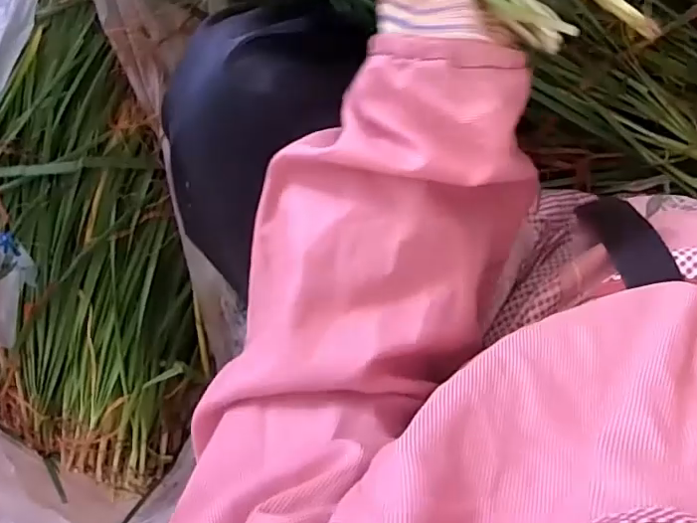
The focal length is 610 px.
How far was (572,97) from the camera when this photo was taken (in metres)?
0.465

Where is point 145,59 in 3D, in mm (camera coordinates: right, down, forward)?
(-190, -167, 499)

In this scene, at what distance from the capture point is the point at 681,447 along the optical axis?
160 millimetres

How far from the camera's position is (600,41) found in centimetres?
45.4

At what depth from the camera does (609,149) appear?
482mm

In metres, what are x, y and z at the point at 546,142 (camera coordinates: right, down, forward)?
(0.180, -0.111, 0.533)

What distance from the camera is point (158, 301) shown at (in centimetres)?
56.4

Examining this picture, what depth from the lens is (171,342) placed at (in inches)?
23.16

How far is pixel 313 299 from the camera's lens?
294 mm

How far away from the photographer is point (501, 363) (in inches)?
8.95

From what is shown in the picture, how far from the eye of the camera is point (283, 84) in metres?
0.321

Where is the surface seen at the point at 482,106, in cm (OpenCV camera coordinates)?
(6.1, -7.3, 27.7)
